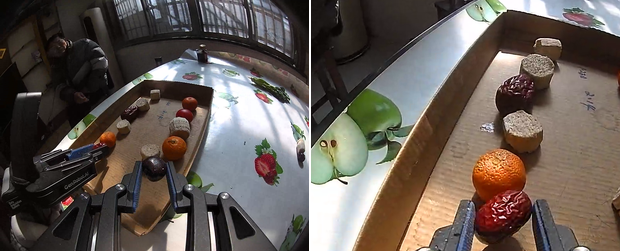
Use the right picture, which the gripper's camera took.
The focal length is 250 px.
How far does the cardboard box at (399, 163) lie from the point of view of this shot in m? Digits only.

0.127

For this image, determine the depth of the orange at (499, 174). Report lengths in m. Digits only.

0.129

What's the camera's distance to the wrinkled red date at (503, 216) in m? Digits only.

0.108

